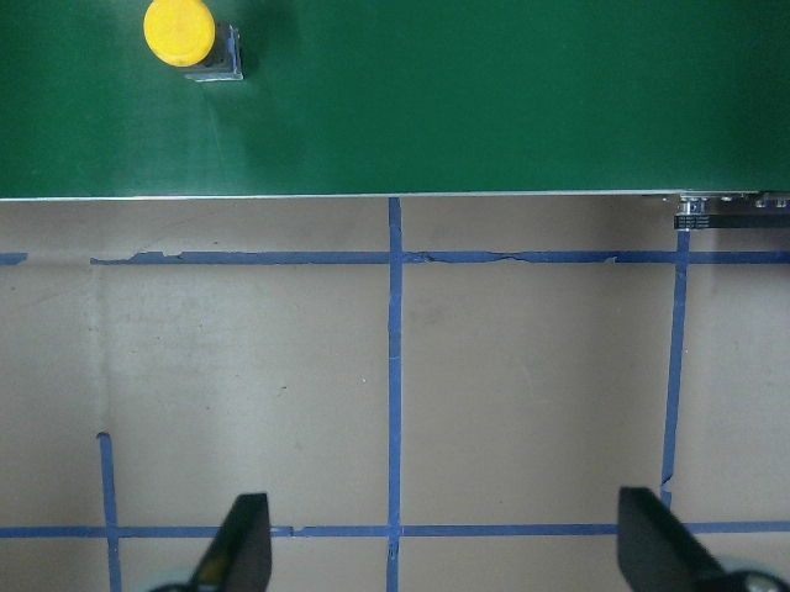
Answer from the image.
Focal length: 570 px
estimated depth of the yellow button at (179, 30)	32cm
EE vertical move in image to aim at the yellow button at (179, 30)	up
the yellow button at (179, 30) L/R	left
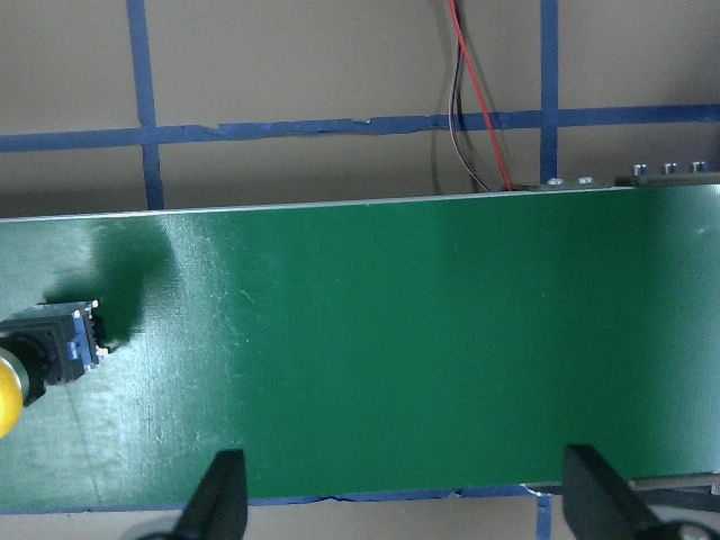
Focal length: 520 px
estimated depth of the yellow button at (11, 390)	21cm
the yellow button at (11, 390) L/R	left
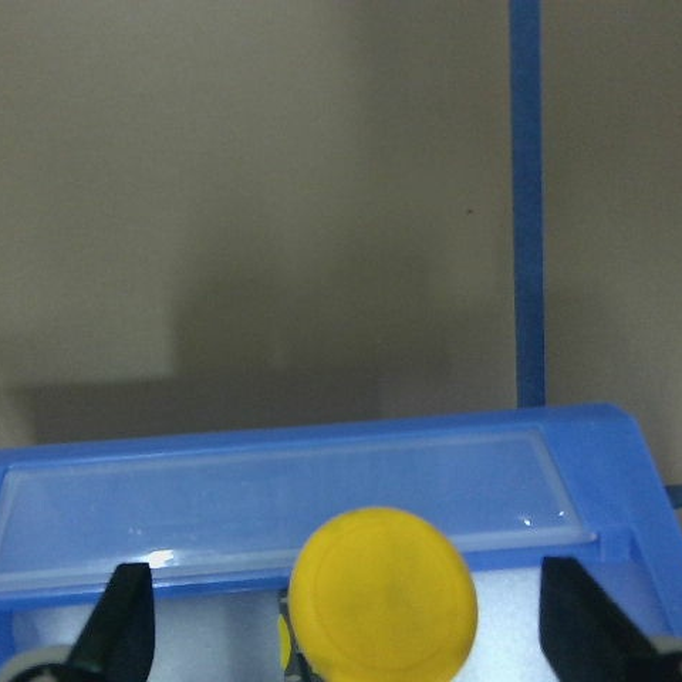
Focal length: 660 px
estimated depth of the yellow button at (382, 596)	13cm
